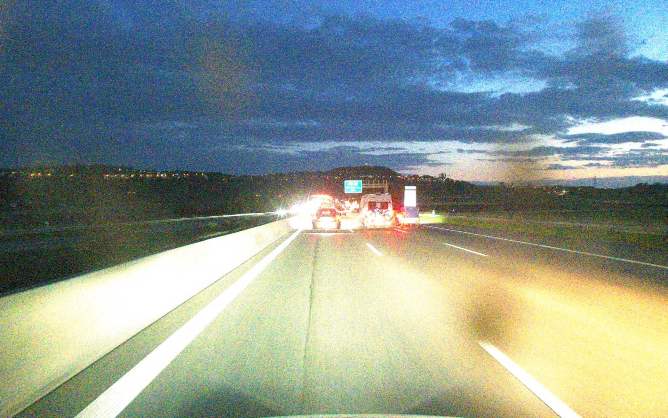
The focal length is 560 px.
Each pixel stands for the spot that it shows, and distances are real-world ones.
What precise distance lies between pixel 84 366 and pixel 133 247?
567 centimetres

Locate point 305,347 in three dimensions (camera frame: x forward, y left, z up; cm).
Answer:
(631, 38, -151)

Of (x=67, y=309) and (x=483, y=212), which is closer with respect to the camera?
(x=67, y=309)

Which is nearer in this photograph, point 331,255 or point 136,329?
point 136,329

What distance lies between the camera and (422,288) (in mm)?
10785

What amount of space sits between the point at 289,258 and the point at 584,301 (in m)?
9.40

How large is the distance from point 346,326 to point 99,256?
419 centimetres

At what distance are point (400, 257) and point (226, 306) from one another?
30.5 ft

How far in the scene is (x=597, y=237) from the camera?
27859mm

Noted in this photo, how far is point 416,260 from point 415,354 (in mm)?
10641

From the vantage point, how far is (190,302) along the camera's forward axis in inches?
356

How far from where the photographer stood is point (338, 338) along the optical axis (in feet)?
21.6

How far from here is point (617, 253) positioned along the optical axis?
18.7 meters

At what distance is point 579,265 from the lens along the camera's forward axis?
49.5 ft

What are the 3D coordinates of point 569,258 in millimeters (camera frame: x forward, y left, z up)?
(17006, -6958, -1537)

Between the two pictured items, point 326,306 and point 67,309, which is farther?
point 326,306

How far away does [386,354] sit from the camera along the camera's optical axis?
19.4 feet

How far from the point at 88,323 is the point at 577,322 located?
6113 mm

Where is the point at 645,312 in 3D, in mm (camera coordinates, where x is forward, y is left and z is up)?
(8406, -4577, -1520)

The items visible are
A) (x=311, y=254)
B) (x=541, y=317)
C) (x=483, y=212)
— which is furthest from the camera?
(x=483, y=212)

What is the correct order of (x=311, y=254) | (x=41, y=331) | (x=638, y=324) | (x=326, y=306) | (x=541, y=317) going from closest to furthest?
(x=41, y=331)
(x=638, y=324)
(x=541, y=317)
(x=326, y=306)
(x=311, y=254)

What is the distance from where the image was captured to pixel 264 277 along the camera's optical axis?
1236cm

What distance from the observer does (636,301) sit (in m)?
9.24
